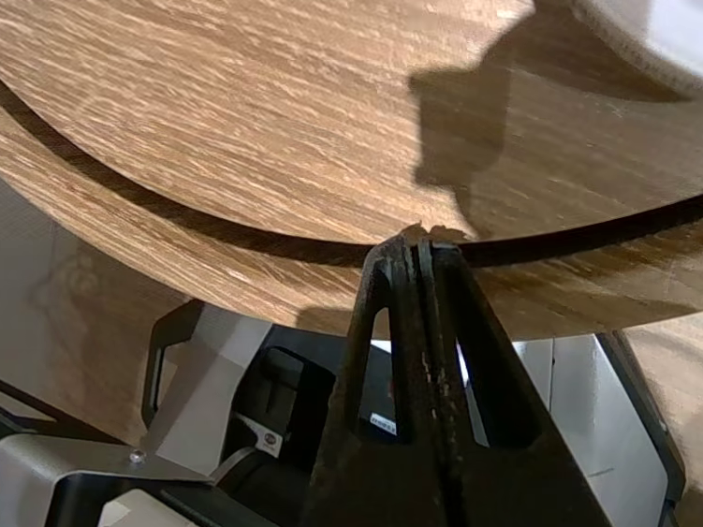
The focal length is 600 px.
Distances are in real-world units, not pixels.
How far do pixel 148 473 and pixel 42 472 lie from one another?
6.2 centimetres

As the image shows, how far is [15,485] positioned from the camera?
0.36 m

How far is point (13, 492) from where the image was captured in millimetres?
364

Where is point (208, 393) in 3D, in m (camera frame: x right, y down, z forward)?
(-0.151, 0.136, 0.625)

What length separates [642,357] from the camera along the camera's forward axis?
26.44 inches

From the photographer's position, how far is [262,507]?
411 millimetres

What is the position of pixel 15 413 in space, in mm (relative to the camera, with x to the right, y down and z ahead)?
(-220, 98, 388)

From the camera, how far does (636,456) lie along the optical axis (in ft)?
1.71

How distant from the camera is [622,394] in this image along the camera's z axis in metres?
0.51

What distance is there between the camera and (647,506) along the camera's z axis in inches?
20.70

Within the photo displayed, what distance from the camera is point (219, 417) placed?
2.044ft

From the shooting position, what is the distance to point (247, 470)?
0.45 metres

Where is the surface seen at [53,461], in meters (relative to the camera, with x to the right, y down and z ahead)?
(-0.182, 0.121, 0.361)
